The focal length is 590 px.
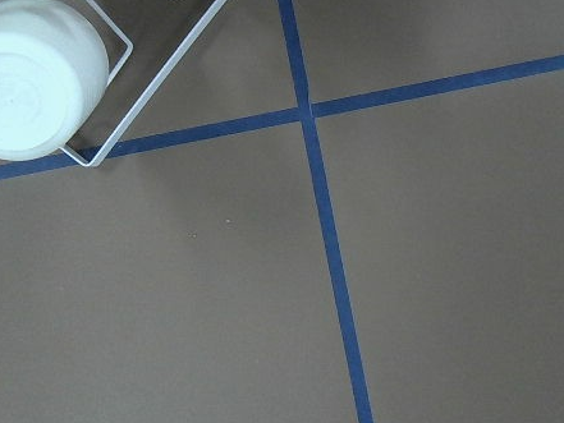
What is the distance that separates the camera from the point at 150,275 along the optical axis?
0.419 metres

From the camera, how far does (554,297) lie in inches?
15.80

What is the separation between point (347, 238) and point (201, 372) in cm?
13.8

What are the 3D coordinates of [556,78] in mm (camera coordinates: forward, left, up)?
(391, -185, 89)

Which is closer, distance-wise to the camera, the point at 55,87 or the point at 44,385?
the point at 55,87

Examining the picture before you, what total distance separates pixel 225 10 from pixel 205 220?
0.145 meters

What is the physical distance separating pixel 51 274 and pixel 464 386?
296 mm

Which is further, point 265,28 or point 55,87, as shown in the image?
point 265,28

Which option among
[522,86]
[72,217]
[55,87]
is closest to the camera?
[55,87]

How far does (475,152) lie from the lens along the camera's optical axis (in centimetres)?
39.8

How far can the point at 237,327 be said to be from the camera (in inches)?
16.43

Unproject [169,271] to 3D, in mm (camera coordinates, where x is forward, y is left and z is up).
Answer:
(418, 78, -41)

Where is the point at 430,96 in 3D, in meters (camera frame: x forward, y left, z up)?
(0.397, -0.101, 0.078)

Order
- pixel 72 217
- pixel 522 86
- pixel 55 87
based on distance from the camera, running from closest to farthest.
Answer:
pixel 55 87 → pixel 522 86 → pixel 72 217

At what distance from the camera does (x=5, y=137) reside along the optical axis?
0.863 ft

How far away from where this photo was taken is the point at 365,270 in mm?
409

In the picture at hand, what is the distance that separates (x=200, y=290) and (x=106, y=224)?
0.080m

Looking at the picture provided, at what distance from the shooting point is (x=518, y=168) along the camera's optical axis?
0.397m

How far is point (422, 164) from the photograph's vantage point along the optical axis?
0.401 metres

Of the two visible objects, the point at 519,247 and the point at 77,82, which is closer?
the point at 77,82

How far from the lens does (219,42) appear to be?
0.405 metres

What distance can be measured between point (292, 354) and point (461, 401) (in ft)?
0.393

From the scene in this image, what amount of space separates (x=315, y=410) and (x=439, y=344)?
3.82 inches
